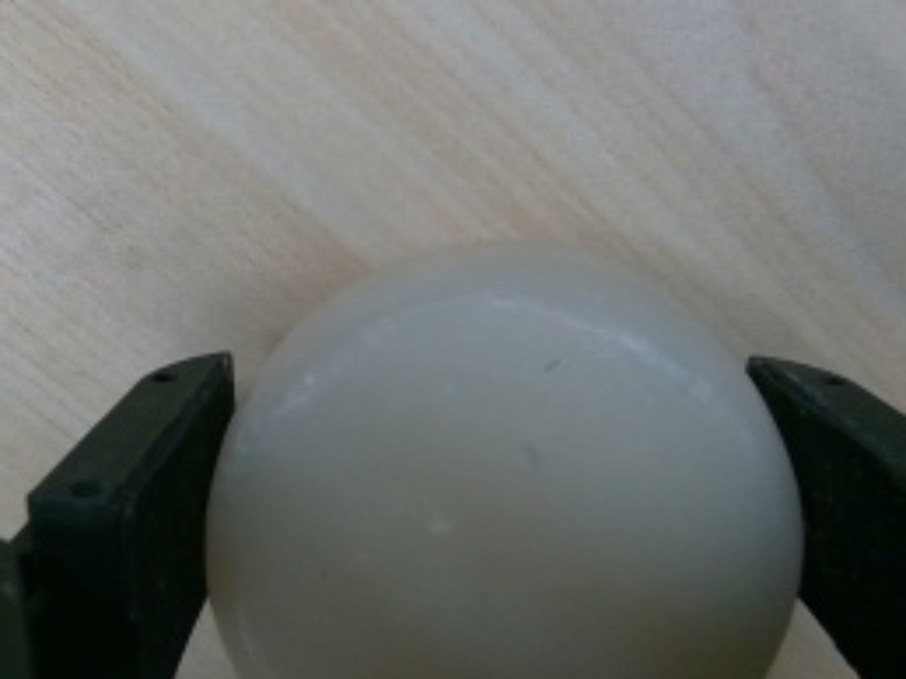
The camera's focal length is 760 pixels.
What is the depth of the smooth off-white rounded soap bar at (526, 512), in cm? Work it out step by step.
True size ~ 6.2 cm
Endpoints: (211, 512), (795, 512)
Size in pixels = 795 - 211 = 584 px
Distance = focal length * true size / size in pixels = 760 * 6.2 / 584 = 8.1 cm
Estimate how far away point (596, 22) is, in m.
0.10
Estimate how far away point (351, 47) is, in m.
0.10
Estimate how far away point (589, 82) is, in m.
0.10
